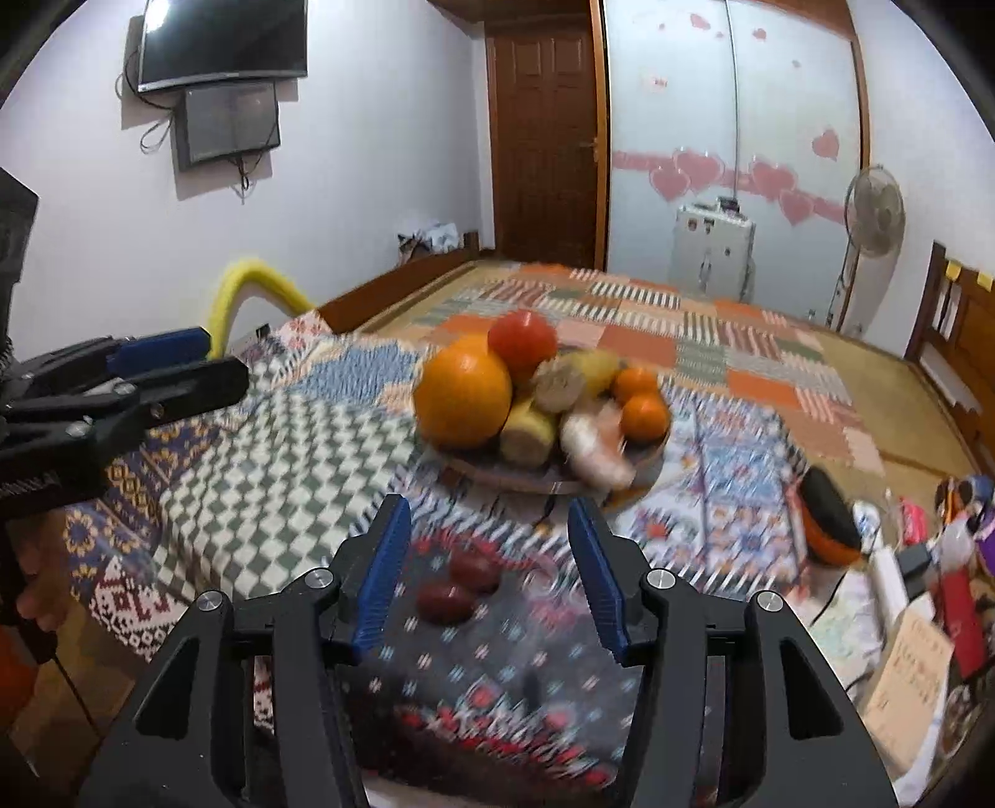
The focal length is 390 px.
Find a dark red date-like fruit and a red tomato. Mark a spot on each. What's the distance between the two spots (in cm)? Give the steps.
Dark red date-like fruit: at (443, 601), depth ≈ 16.8 cm
Red tomato: at (523, 337), depth ≈ 24.6 cm
Difference in the image plane ≈ 14.6 cm
Depth difference = 24.6 − 16.8 = 7.8 cm
Distance = √(difference in the image plane² + depth difference²) = √(14.6² + 7.8²) = 16.6 cm
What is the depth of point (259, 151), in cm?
95.3
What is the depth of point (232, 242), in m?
1.046
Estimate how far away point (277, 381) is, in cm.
40.5
